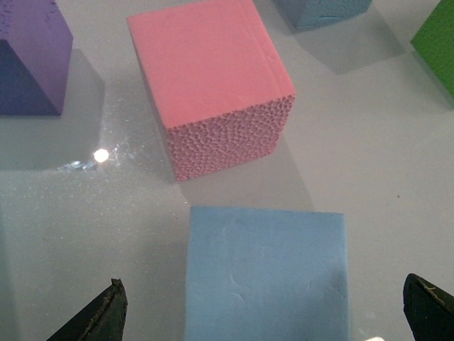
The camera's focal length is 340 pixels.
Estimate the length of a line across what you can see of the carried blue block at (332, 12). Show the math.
Real size ~ 5.8 cm
Endpoints: (284, 12), (363, 12)
Size in pixels = 363 - 284 = 79 px
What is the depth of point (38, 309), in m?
0.17
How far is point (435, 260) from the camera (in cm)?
19.4
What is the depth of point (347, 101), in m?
0.22
